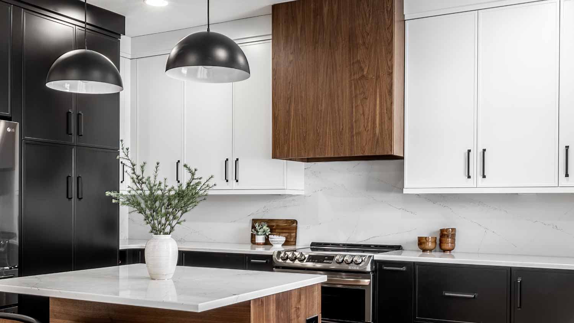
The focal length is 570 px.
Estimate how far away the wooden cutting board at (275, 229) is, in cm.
481.2
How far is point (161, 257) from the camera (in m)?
2.508
